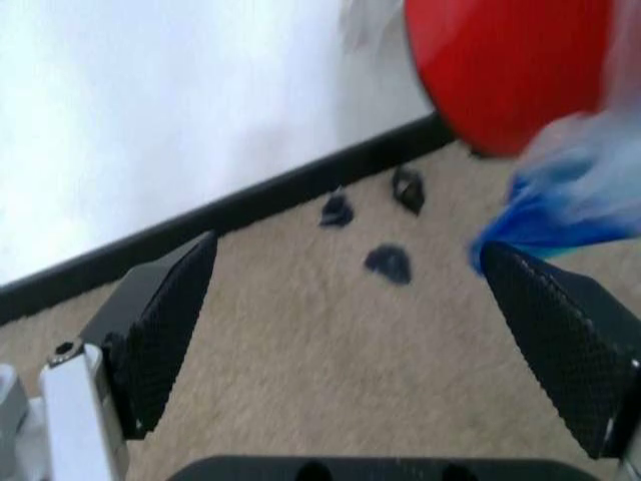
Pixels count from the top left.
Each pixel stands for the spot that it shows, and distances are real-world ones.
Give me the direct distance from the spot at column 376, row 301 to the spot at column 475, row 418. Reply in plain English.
The Euclidean distance from the spot at column 376, row 301 to the spot at column 475, row 418 measures 14.1 centimetres.
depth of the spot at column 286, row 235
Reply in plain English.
The spot at column 286, row 235 appears at a camera distance of 48.0 centimetres.
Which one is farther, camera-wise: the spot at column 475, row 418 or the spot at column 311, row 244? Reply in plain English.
Of the pair the spot at column 475, row 418 and the spot at column 311, row 244, the one farther out is the spot at column 311, row 244.
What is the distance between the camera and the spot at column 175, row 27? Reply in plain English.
Seen from the camera, the spot at column 175, row 27 lies at a depth of 34.8 centimetres.
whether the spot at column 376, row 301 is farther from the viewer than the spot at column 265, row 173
Nope
